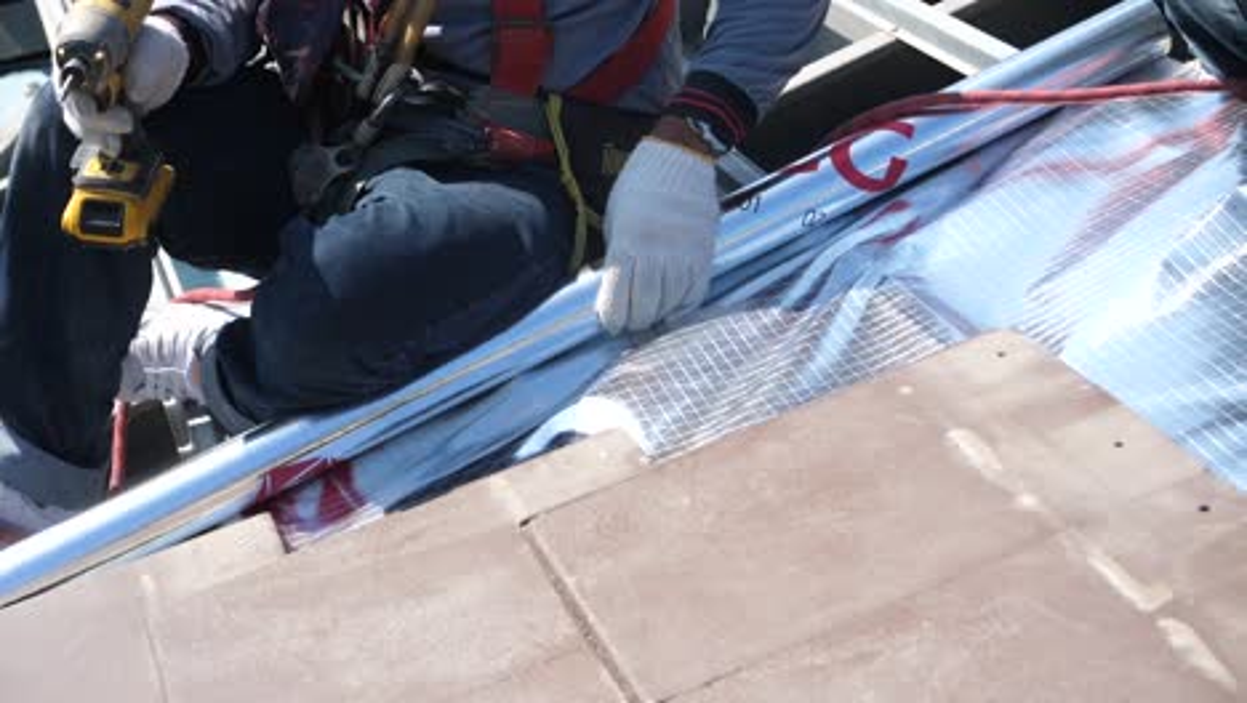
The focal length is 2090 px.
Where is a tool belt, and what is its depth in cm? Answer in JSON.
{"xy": [475, 145], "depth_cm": 224.3}
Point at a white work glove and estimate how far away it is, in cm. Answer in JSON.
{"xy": [659, 238], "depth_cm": 210.8}
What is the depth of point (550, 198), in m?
2.20
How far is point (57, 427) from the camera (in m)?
2.17
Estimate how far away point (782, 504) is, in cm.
176.2
